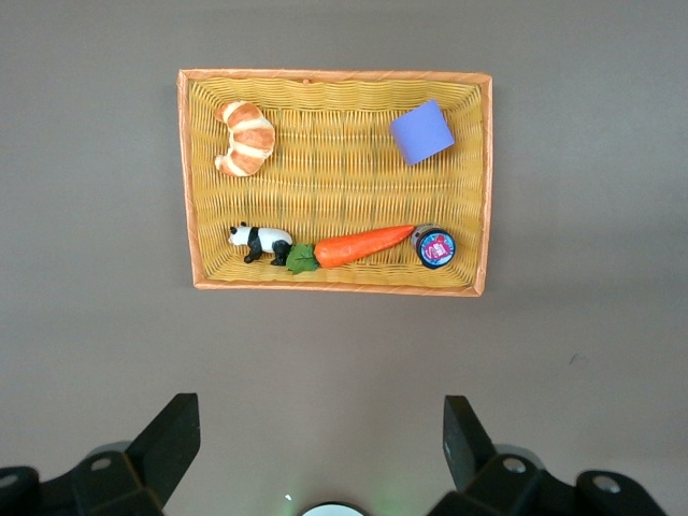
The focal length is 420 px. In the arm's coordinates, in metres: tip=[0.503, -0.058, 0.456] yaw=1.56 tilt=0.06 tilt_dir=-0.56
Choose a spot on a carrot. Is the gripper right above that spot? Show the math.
Carrot: pixel (335, 252)
Where the gripper would land: (350, 262)
Gap right in the image: about -0.020 m
Gap up in the image: about 0.017 m
Image right, in the arm's axes = (cos(yaw), sin(yaw)) = (cos(1.56), sin(1.56)) = (0.011, 1.000)
Image up, in the arm's axes = (-sin(yaw), cos(yaw)) = (-1.000, 0.011)
Move = gap right * image right + gap up * image up = -0.020 * (0.011, 1.000) + 0.017 * (-1.000, 0.011) = (-0.017, -0.020) m
Goal = tip + move = (0.503, -0.058) + (-0.017, -0.020) = (0.486, -0.078) m
Distance to move = sqrt((-0.017)^2 + (-0.020)^2) = 0.026 m
Lined up (within 0.02 m)? 0.026 >= 0.02, so no
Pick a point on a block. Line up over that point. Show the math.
Block: pixel (421, 133)
Where the gripper would land: (350, 262)
Gap right in the image: about 0.093 m
Gap up in the image: about 0.168 m
Image right, in the arm's axes = (cos(yaw), sin(yaw)) = (cos(1.56), sin(1.56)) = (0.011, 1.000)
Image up, in the arm's axes = (-sin(yaw), cos(yaw)) = (-1.000, 0.011)
Move = gap right * image right + gap up * image up = 0.093 * (0.011, 1.000) + 0.168 * (-1.000, 0.011) = (-0.167, 0.095) m
Goal = tip + move = (0.503, -0.058) + (-0.167, 0.095) = (0.336, 0.037) m
Distance to move = sqrt((-0.167)^2 + 0.095^2) = 0.192 m
Lined up to begin with (within 0.02 m)? 0.192 >= 0.02, so no
